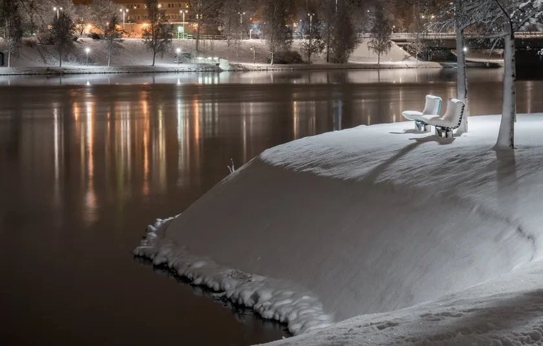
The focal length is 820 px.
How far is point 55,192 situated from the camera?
23.5 meters

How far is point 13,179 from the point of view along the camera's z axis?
25584 millimetres

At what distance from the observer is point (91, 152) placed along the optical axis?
3118 centimetres

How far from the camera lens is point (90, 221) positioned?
65.4 ft

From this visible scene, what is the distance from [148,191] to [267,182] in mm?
5359

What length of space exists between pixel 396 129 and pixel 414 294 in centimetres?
1258

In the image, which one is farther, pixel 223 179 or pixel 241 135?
pixel 241 135

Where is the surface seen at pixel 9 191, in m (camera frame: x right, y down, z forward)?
(-7.37, 0.53, 23.55)

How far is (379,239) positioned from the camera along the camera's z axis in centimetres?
1450

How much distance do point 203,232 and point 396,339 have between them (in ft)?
36.9

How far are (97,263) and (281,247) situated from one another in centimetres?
375

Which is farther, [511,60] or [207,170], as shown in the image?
[207,170]

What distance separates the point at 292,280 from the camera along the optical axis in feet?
48.4

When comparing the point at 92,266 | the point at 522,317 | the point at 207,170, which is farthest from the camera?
the point at 207,170

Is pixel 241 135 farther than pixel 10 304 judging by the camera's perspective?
Yes

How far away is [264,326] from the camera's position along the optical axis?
13.3 m

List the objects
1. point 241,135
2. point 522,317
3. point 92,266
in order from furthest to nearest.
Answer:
point 241,135
point 92,266
point 522,317

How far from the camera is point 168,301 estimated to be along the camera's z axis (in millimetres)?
14505

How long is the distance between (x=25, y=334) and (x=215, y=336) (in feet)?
9.44

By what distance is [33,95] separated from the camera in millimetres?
63283

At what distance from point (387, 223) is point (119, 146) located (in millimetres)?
19726

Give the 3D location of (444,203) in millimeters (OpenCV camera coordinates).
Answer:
(3137, 553, 14643)

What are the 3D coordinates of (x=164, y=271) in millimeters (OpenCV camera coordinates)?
(-2100, 1944, 16286)
